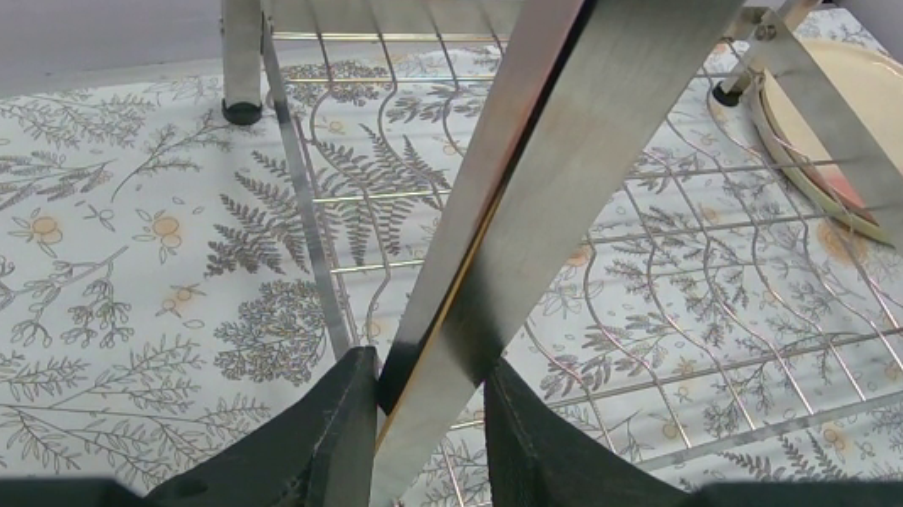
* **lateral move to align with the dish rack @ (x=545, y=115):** right: 0.014 m
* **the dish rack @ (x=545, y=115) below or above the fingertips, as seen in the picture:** above
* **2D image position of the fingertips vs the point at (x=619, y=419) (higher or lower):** higher
